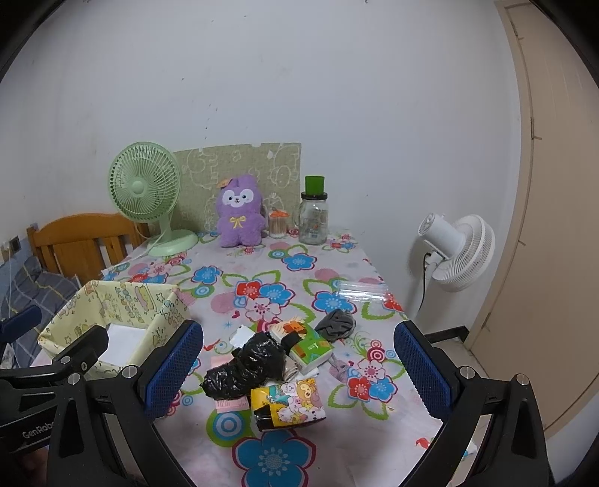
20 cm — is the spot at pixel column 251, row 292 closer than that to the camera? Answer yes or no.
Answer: no
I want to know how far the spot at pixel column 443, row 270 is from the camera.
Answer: 66.5 cm
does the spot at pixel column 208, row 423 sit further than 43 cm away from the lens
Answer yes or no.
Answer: no
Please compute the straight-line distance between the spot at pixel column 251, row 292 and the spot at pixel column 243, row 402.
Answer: 23.8 cm
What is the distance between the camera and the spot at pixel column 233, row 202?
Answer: 61.8 cm
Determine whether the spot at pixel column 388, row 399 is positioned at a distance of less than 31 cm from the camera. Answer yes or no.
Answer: yes
